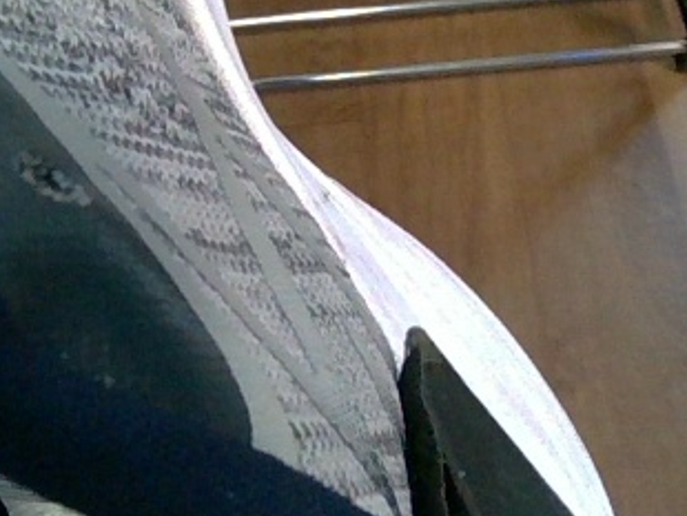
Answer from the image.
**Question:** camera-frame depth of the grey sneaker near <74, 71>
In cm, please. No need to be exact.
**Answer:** 8 cm

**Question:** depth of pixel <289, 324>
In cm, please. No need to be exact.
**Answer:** 8 cm

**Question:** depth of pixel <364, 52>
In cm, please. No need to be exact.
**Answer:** 65 cm

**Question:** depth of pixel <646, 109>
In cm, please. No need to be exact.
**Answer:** 62 cm

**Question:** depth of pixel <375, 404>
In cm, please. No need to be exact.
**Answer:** 8 cm

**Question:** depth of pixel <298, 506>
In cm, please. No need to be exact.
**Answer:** 6 cm

